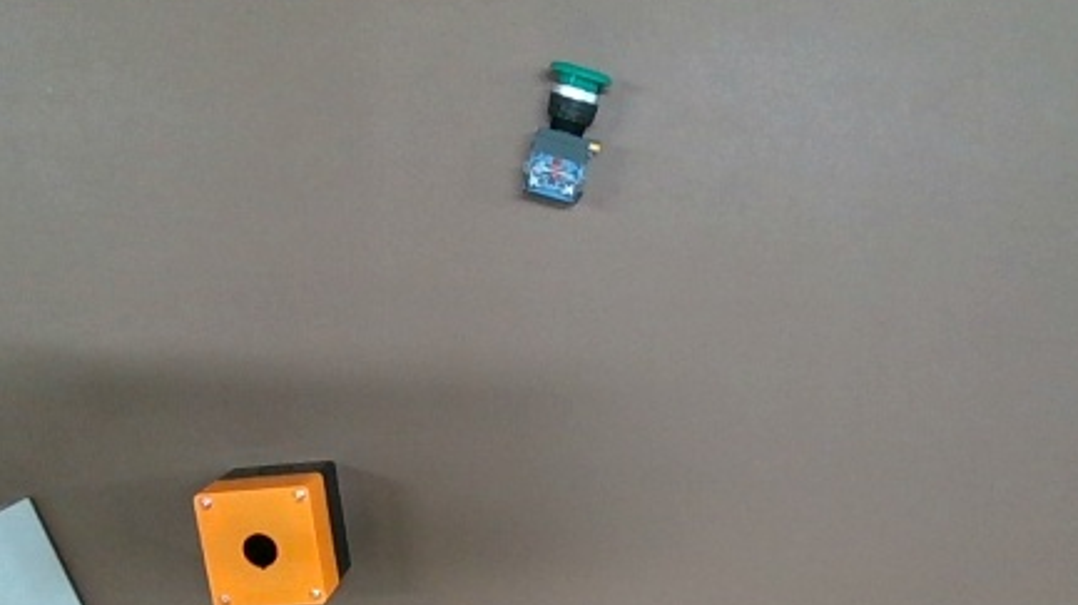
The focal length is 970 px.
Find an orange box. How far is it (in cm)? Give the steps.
Location: (270, 521)
Edge pixels: (203, 544), (344, 532)
Size in the image = sqrt((344 - 203)^2 + (544 - 532)^2) = 142 px
Actual size: about 8.6 cm
Distance from the camera = focal length * actual size / size in the image = 970 * 8.6 / 142 = 58.7 cm
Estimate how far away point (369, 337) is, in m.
0.625
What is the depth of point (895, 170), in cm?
59.7
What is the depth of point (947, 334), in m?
0.621
